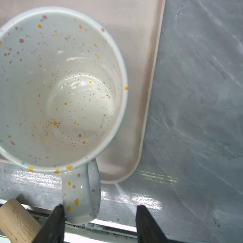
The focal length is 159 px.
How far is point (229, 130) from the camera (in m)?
0.176
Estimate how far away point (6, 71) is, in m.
0.106
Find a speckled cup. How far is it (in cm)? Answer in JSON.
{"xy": [51, 84], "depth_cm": 15.2}
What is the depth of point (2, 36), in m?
0.093
